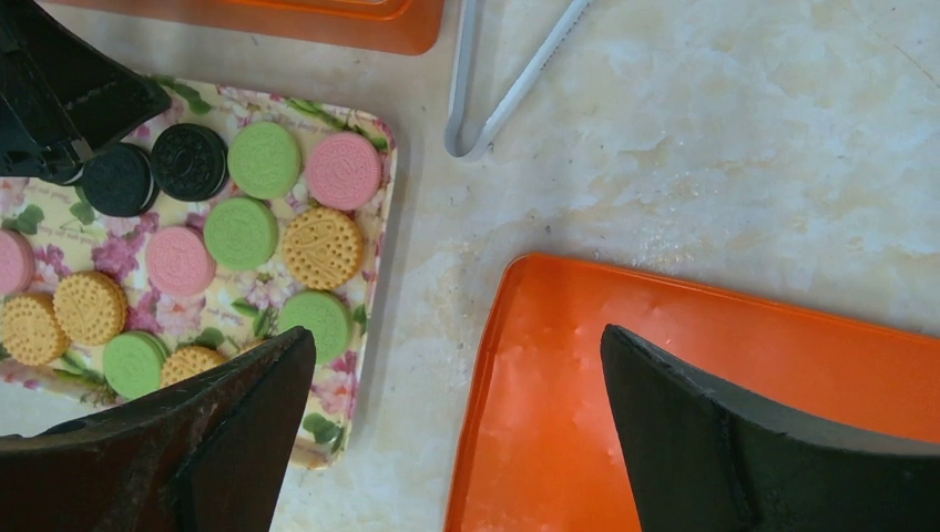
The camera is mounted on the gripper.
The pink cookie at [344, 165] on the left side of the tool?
Yes.

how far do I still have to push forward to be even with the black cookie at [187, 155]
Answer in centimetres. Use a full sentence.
Along the tool axis, the black cookie at [187, 155] sits beyond the tool tip by 15.3cm.

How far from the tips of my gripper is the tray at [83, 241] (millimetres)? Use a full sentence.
The gap between the jaw tips and the tray at [83, 241] is about 303mm.

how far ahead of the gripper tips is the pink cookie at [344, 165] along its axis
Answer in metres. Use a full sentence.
To be level with the pink cookie at [344, 165], the gripper must still advance 0.142m.

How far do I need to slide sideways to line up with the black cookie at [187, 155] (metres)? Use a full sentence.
Compared with the fingertips, the black cookie at [187, 155] sits off to the side by 0.163m left.

